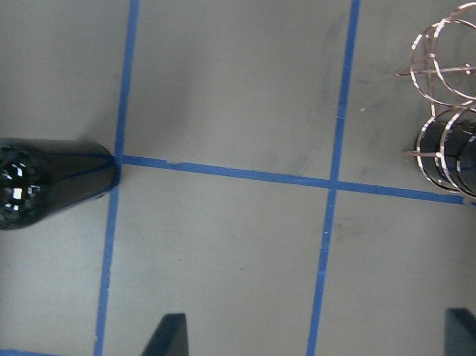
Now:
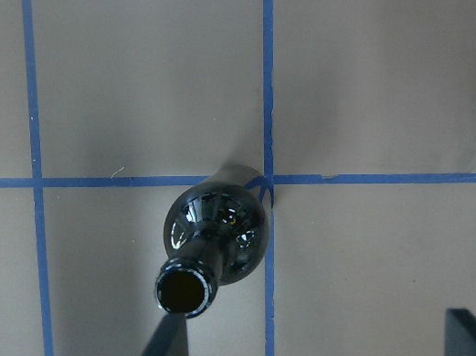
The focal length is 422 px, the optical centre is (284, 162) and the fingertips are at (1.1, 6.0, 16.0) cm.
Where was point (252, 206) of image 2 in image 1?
[46, 168]
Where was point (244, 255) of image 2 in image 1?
[30, 204]
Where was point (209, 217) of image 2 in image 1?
out of view
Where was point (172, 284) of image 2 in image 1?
out of view
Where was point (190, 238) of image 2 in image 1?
out of view
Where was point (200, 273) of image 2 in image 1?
out of view
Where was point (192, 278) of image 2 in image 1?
out of view
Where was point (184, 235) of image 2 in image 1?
out of view
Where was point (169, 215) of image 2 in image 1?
out of view
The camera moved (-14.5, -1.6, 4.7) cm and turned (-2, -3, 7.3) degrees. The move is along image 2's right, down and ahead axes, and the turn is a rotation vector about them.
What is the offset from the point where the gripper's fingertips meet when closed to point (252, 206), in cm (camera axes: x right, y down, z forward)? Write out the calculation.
Same point in image 1: (46, 168)
Lens distortion: small
Without the rotation = (46, 168) rotated by (2, 3, -7.3) degrees = (76, 181)
Disparity in x = 76 - 252 = -176 px
Pixels from centre = 76 - 284 = -208 px
Depth = (focal length · move right - pixels from centre · move ahead) / disparity = (422 · (-14.5) - (-208) · 4.7) / (-176) = (-6119 - (-977.6)) / (-176) = -5141.4 / (-176) = 29.2 cm
Right of the camera = (x - centre x) · depth / focal length = (252 - 284) · 29.2 / 422 = -2.2 cm
Down from the camera = (y - centre y) · depth / focal length = (206 - 162) · 29.2 / 422 = 3.0 cm
Offset = (right, down, depth) - fingertips = (-2.2, 3.0, 29.2) - (1.1, 6.0, 16.0) = (-3.3, -3.0, 13.2) cm
Is that point where the fingertips would close? no
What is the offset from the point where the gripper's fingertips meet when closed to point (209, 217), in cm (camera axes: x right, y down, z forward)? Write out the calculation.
Same point in image 1: out of view, so can't triangulate
Depth ≈ 26.7 cm
Right of the camera = (x - centre x) · depth / focal length = (209 - 284) · 26.7 / 422 = -4.7 cm
Down from the camera = (y - centre y) · depth / focal length = (217 - 162) · 26.7 / 422 = 3.5 cm
Offset = (right, down, depth) - fingertips = (-4.7, 3.5, 26.7) - (1.1, 6.0, 16.0) = (-5.8, -2.5, 10.7) cm
Is that point where the fingertips would close? no
